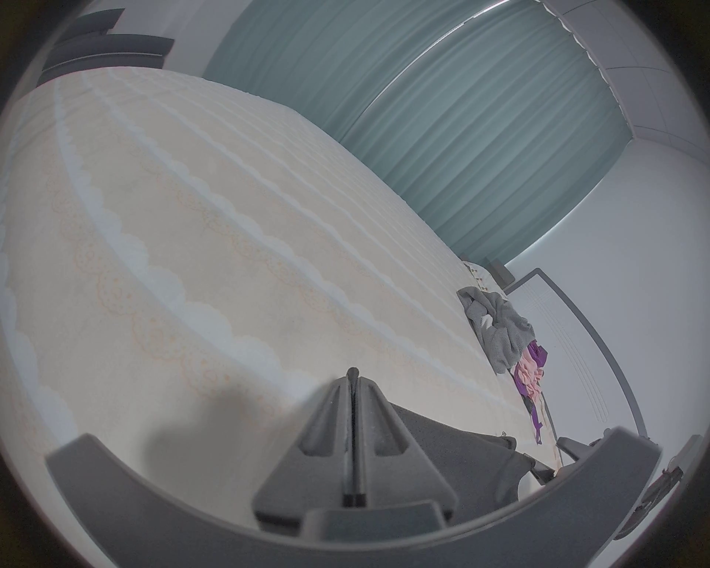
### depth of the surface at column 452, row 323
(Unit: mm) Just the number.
302

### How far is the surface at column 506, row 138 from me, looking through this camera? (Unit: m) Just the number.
0.928

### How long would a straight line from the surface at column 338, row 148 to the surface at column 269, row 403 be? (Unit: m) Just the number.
0.944

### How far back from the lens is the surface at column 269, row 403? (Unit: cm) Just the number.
7.4

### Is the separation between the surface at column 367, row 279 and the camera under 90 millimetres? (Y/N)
N

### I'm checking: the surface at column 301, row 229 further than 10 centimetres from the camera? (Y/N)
Y

